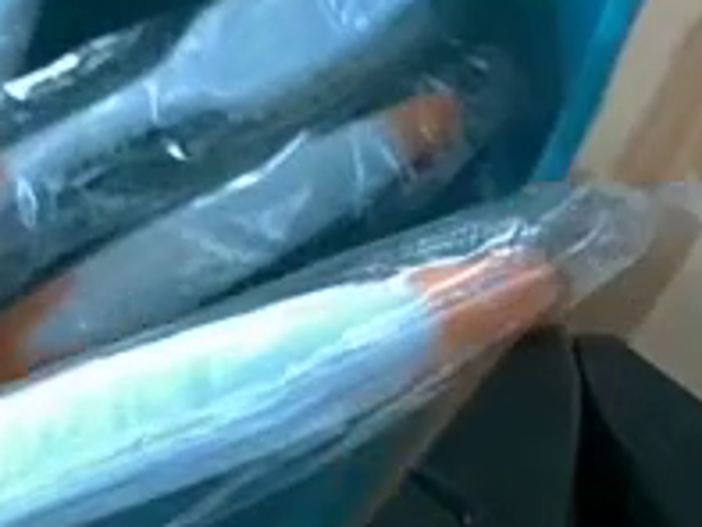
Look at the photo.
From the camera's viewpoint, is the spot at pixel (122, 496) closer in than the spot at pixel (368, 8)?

yes

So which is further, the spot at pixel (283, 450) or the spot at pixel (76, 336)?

Probably the spot at pixel (76, 336).

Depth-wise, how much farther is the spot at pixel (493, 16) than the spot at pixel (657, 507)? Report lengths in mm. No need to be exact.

Looks like 71 mm.

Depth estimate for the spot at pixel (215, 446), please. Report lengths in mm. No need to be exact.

108 mm.

